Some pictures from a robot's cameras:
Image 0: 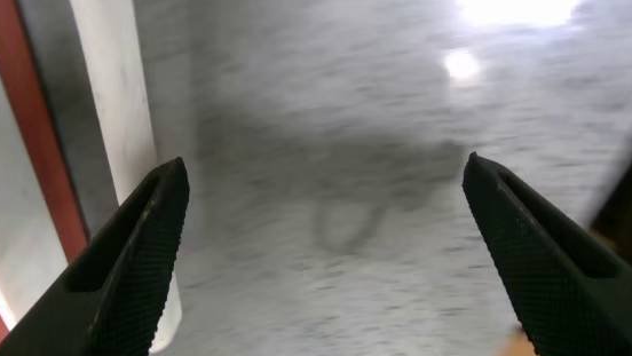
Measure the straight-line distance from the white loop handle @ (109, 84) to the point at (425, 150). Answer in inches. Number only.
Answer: 4.4
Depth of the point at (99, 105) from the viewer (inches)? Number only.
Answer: 4.8
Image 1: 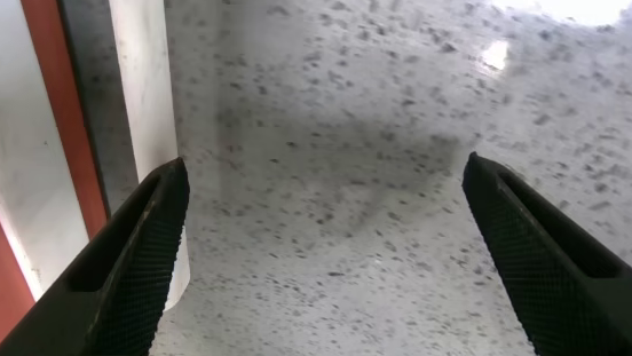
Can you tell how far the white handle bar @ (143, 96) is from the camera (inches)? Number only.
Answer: 4.8
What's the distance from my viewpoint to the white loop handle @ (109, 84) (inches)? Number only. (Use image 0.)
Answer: 4.7
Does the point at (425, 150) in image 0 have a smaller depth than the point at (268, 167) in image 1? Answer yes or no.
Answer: Yes
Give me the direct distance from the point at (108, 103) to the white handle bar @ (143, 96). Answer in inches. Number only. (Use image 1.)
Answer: 1.8
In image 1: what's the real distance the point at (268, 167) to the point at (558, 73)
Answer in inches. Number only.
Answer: 4.3
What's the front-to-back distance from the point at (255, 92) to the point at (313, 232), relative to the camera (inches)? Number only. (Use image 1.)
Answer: 1.2
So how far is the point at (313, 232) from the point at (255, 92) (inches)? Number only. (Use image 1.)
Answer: 2.7
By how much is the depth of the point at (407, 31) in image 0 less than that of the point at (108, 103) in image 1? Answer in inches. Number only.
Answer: 1.5
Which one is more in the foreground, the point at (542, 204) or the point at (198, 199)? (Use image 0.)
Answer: point at (542, 204)
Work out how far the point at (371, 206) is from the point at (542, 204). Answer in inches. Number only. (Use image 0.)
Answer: 2.6
